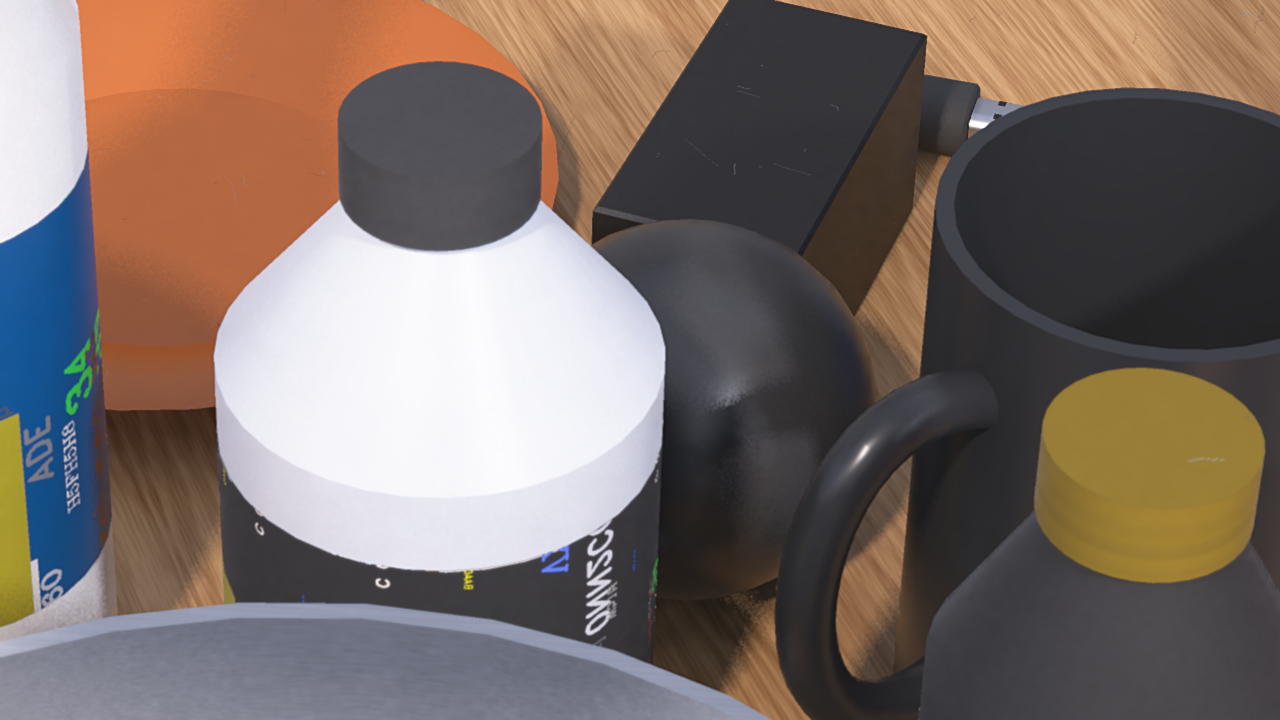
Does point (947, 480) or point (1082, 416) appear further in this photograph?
point (947, 480)

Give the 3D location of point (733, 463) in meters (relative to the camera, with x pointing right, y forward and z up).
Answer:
(0.016, 0.706, -0.017)

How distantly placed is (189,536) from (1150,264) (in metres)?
0.180

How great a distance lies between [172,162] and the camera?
0.841 meters

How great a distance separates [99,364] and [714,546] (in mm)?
111

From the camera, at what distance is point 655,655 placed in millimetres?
737

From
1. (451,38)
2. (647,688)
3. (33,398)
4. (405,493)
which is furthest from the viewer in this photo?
(451,38)

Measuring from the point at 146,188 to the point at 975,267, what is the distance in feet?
0.772

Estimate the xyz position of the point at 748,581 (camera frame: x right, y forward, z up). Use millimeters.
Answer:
(19, 727, -38)

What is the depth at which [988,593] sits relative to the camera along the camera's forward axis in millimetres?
585

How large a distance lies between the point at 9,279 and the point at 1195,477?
0.620ft

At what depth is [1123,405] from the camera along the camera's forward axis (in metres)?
0.573

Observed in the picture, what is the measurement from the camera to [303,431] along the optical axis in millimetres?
620

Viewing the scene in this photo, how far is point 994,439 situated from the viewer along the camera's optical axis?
0.661 m

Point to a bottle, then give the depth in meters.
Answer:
(444, 385), 0.615 meters

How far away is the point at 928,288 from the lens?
0.675 m

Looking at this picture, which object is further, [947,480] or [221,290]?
[221,290]

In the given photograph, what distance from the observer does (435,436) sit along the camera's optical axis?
2.018 feet
